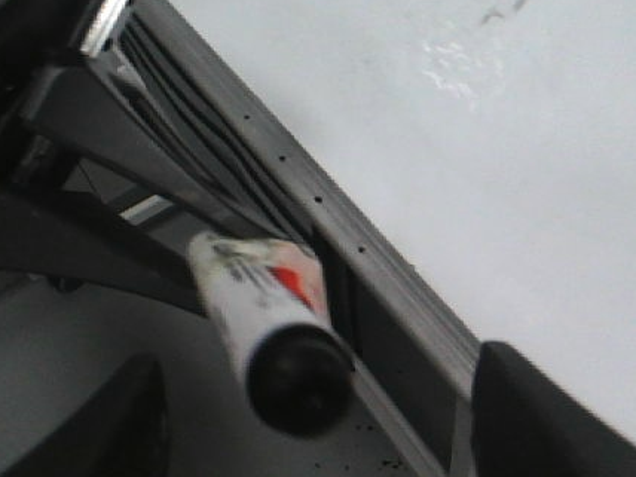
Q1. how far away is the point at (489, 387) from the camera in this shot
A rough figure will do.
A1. It's roughly 10 centimeters from the lens.

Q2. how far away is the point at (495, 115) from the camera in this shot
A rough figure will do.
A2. It's roughly 26 centimeters from the lens.

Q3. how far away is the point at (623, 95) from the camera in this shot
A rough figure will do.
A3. It's roughly 23 centimeters from the lens.

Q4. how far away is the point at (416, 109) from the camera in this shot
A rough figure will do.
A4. It's roughly 29 centimeters from the lens.

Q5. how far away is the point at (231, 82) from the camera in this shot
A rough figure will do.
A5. It's roughly 36 centimeters from the lens.

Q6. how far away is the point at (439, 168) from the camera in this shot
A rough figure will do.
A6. It's roughly 28 centimeters from the lens.

